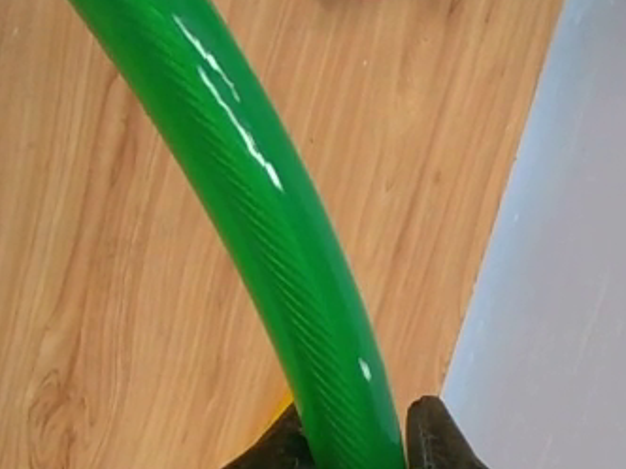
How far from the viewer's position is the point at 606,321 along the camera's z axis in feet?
1.835

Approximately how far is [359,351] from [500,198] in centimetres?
51.8

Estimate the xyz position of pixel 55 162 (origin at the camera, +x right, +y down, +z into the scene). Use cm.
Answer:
(-9.3, -2.5, 31.3)

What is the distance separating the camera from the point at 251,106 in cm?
8.4

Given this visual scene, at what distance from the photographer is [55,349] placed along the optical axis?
13.19 inches

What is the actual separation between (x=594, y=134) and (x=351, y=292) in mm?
535

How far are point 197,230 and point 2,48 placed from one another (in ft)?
0.385

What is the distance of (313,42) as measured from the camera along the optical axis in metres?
0.400

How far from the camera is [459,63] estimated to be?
0.502 meters

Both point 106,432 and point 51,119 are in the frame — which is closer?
point 51,119

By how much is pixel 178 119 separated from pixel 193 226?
0.292 m

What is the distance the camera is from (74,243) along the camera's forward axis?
32.9cm

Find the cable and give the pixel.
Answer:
(238, 164)

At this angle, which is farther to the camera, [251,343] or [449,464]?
[251,343]

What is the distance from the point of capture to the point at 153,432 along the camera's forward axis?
1.276 ft

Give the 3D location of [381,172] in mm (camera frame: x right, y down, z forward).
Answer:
(41, -35, 470)

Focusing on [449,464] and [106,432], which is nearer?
[449,464]

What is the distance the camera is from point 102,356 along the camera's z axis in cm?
35.4
